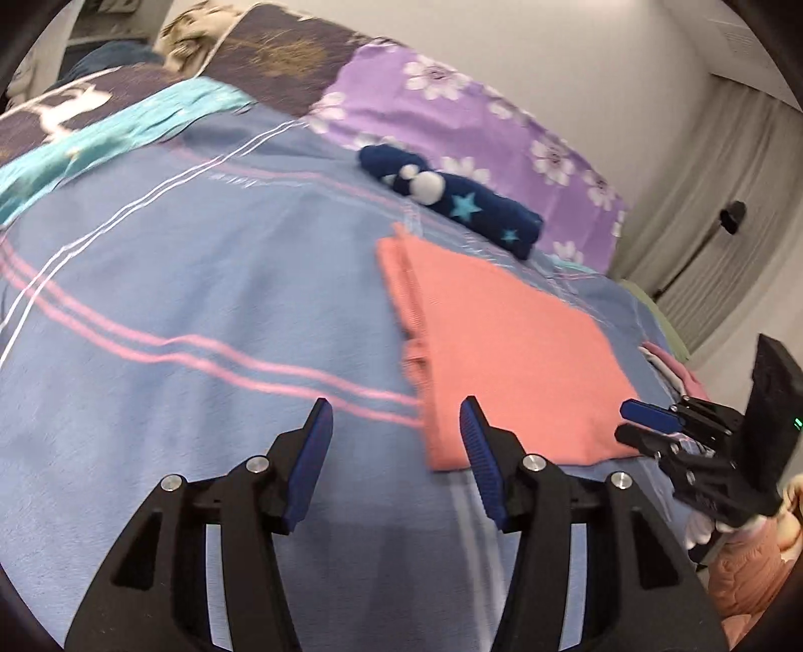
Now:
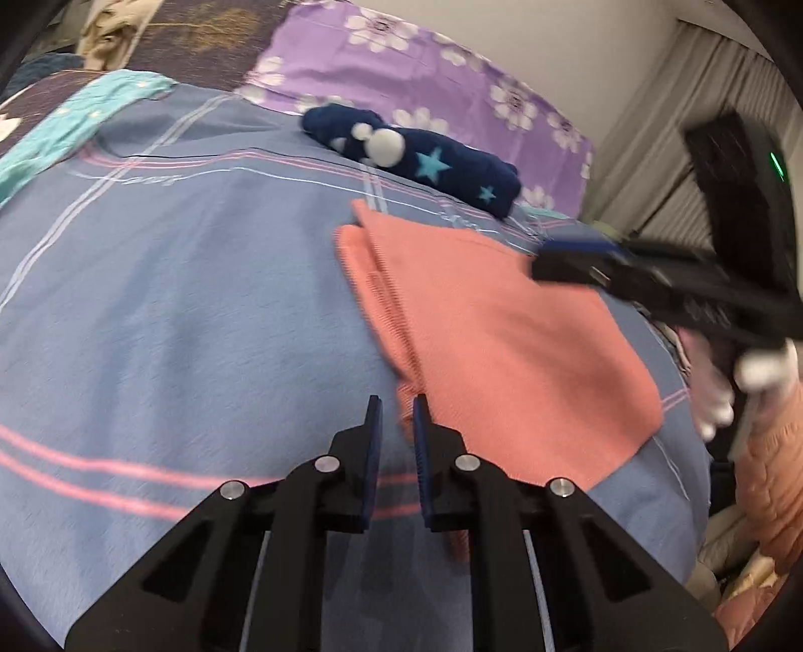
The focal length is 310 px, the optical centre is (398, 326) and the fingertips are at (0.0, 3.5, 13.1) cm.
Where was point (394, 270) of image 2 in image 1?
[416, 273]
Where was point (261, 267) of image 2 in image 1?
[318, 254]
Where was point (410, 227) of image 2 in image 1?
[438, 250]
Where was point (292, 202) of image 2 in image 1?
[346, 217]
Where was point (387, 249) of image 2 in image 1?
[417, 259]
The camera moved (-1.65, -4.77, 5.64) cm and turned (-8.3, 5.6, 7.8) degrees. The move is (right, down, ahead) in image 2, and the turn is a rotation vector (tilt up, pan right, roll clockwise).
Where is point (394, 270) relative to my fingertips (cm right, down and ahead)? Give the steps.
Match in image 1: (416, 273)
Lens distortion: small
With the camera's turn undone = (416, 273) rotated by (8.3, -5.6, -7.8) degrees = (375, 225)
Shift in y = 225 - 270 = -45 px
Pixels from centre = 225 - 326 = -101 px
Depth = (focal length * move down - pixels from centre * move ahead) / shift = (310 * (-4.77) - (-101) * 5.64) / (-45) = (-1478.7 - (-569.64)) / (-45) = -909.06 / (-45) = 20.2 cm
Right of the camera = (x - centre x) * depth / focal length = (394 - 398) * 20.2 / 310 = -0.3 cm
Down from the camera = (y - centre y) * depth / focal length = (270 - 326) * 20.2 / 310 = -3.6 cm
From the fingertips = (right, down, depth) - fingertips = (-0.3, -3.6, 20.2) - (0.0, 3.5, 13.1) = (-0.3, -7.1, 7.1) cm
Between the fingers? no
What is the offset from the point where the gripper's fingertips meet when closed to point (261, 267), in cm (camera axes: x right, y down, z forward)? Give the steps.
Match in image 1: (318, 254)
Lens distortion: small
With the camera's turn undone = (318, 254) rotated by (8.3, -5.6, -7.8) degrees = (267, 216)
Shift in y = 216 - 267 = -51 px
Pixels from centre = 216 - 326 = -110 px
Depth = (focal length * move down - pixels from centre * move ahead) / shift = (310 * (-4.77) - (-110) * 5.64) / (-51) = (-1478.7 - (-620.4)) / (-51) = -858.3 / (-51) = 16.8 cm
Right of the camera: about -8.1 cm
Down from the camera: about -3.5 cm
From the fingertips = (right, down, depth) - fingertips = (-8.1, -3.5, 16.8) - (0.0, 3.5, 13.1) = (-8.1, -7.0, 3.7) cm
Between the fingers? no
